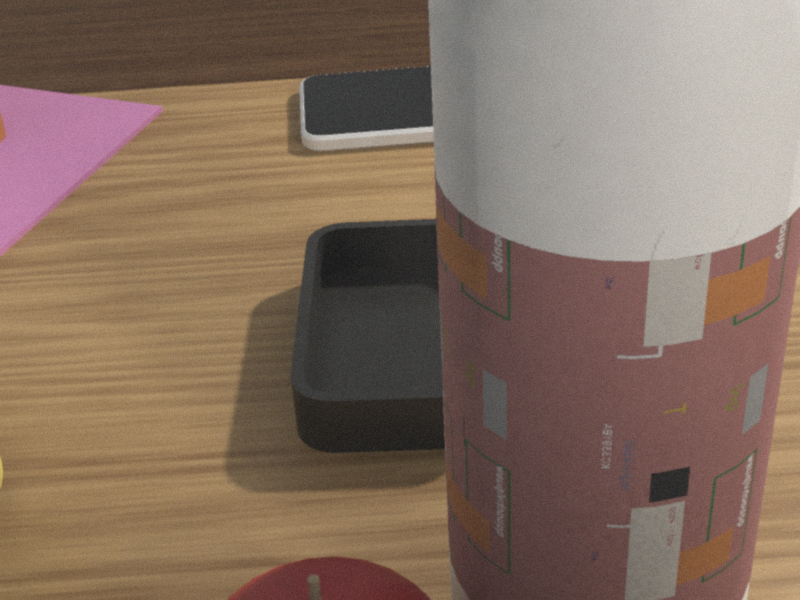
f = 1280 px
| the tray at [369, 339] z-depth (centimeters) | 46.4 |
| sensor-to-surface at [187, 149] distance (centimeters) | 59.9 |
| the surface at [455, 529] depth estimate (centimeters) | 30.8 |
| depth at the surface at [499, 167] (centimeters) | 23.4 |
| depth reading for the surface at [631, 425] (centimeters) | 25.5 |
